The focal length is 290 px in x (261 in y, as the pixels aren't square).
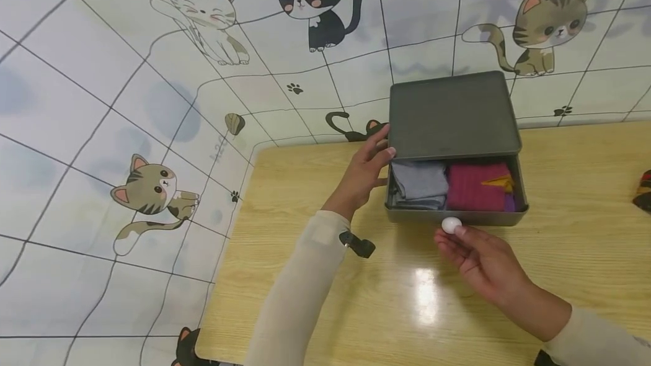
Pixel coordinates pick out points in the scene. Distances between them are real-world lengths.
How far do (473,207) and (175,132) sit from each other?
557 mm

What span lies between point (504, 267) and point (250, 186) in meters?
0.620

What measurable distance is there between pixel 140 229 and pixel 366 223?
0.425m

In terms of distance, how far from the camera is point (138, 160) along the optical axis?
521 millimetres

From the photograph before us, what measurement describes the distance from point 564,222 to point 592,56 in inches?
13.28

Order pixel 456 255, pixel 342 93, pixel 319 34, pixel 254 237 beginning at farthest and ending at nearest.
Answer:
pixel 254 237, pixel 342 93, pixel 319 34, pixel 456 255

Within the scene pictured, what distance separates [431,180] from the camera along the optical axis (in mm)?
474

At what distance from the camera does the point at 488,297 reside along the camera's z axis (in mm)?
376

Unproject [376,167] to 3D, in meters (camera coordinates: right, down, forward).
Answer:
(0.080, -0.027, 0.462)

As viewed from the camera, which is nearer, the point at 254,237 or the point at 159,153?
the point at 159,153

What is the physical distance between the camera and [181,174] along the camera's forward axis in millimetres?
605

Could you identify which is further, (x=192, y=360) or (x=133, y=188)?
(x=192, y=360)

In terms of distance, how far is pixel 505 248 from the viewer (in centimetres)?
39.4

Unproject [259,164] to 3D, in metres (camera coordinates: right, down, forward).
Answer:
(-0.179, -0.057, 0.827)

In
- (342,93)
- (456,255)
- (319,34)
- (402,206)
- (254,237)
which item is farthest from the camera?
(254,237)

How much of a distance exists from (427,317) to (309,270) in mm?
273

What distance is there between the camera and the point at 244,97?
0.696 m

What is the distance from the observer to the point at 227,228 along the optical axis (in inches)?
28.53

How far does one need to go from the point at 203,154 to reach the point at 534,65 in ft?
2.289

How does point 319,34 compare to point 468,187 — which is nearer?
point 468,187

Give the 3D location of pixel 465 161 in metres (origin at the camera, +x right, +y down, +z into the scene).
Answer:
(0.223, -0.037, 0.457)

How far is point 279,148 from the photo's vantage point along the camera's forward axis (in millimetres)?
856

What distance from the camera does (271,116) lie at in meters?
0.751
